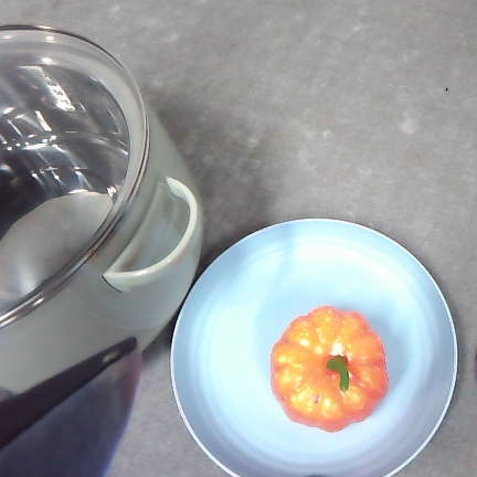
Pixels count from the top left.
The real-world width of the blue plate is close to 8.0 inches.
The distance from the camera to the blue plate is 15.2 inches.
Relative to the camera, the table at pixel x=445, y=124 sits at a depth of 17.9 inches.
